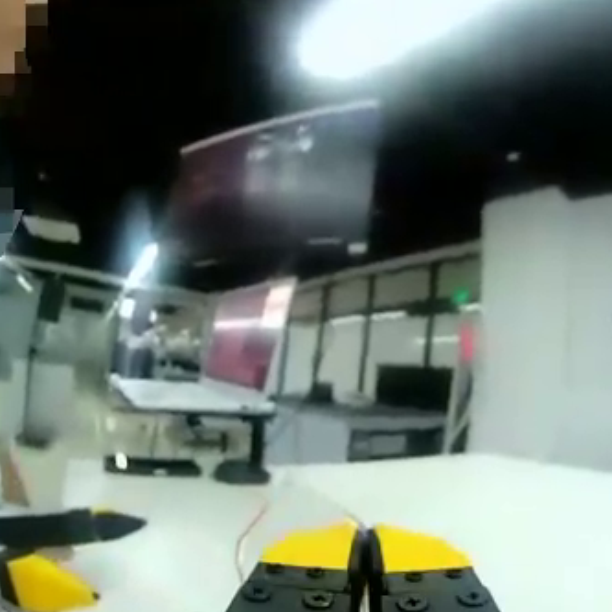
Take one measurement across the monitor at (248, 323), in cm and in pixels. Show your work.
True size ≈ 22.8 cm
Edge pixels: (233, 385), (258, 285)
Size in the image = sqrt((258 - 233)^2 + (385 - 285)^2) = 103 px
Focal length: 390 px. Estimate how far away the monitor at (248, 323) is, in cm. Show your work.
Distance = focal length * true size / size in the image = 390 * 22.8 / 103 = 86.3 cm
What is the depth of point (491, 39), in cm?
158.7
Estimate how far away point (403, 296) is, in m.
4.426
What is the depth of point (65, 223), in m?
3.647
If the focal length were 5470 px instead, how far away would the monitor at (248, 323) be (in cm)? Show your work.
Distance = focal length * true size / size in the image = 5470 * 22.8 / 103 = 1210.8 cm
